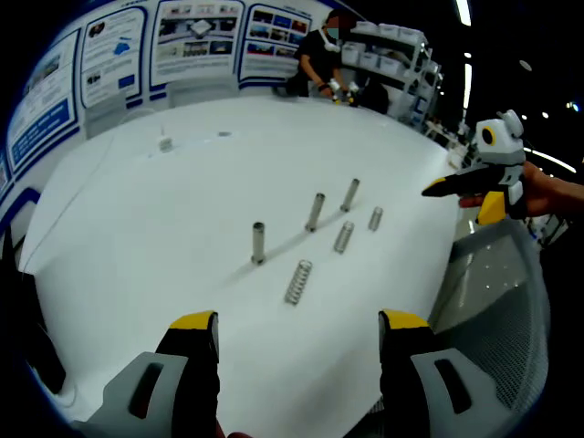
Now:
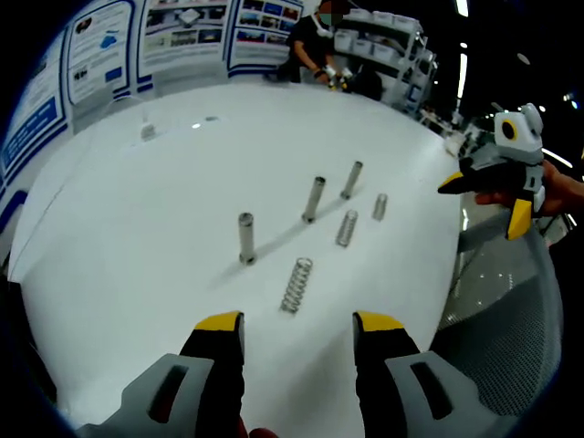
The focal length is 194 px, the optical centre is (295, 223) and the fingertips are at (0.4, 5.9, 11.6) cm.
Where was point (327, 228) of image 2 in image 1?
[326, 236]
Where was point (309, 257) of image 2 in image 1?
[310, 260]
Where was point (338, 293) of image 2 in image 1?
[335, 292]
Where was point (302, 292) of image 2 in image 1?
[303, 288]
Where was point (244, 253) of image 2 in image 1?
[255, 255]
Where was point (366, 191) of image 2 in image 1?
[363, 205]
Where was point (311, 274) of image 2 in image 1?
[311, 274]
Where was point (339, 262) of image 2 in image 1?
[336, 265]
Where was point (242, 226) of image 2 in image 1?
[255, 232]
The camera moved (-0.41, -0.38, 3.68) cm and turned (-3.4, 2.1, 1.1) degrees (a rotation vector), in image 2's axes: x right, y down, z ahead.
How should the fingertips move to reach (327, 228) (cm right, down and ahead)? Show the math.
Same point in image 1: (326, 236)
Lens distortion: small
With the camera's turn undone = (326, 236) rotated by (3.4, -2.1, -1.1) degrees = (319, 224)
Disparity in x = 319 - 327 = -8 px, too small to triangulate
Estimated depth ≈ 22.7 cm
Right of the camera = (x - centre x) * depth / focal length = (327 - 295) * 22.7 / 194 = 3.7 cm
Down from the camera = (y - centre y) * depth / focal length = (228 - 223) * 22.7 / 194 = 0.6 cm
From the fingertips = (right, down, depth) - fingertips = (3.7, 0.6, 22.7) - (0.4, 5.9, 11.6) = (3.3, -5.3, 11.1) cm
Would the fingertips close on that exact spot? no
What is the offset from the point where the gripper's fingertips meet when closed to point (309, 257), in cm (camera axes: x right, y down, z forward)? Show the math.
Same point in image 1: (310, 260)
Lens distortion: small
With the camera's turn undone = (310, 260) rotated by (3.4, -2.1, -1.1) degrees = (303, 248)
Disparity in y = 248 - 257 = -9 px, too small to triangulate
Estimated depth ≈ 19.5 cm
Right of the camera = (x - centre x) * depth / focal length = (309 - 295) * 19.5 / 194 = 1.4 cm
Down from the camera = (y - centre y) * depth / focal length = (257 - 223) * 19.5 / 194 = 3.4 cm
From the fingertips = (right, down, depth) - fingertips = (1.4, 3.4, 19.5) - (0.4, 5.9, 11.6) = (1.0, -2.5, 7.9) cm
Would the fingertips close on that exact spot? no
